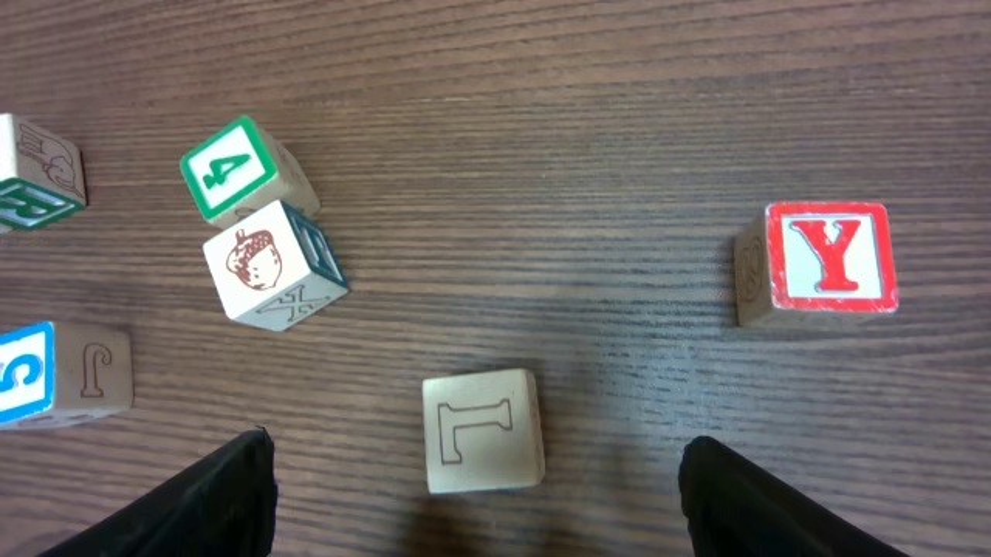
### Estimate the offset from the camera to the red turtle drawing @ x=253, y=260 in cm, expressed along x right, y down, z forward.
(-7.6, -0.5, 16.1)

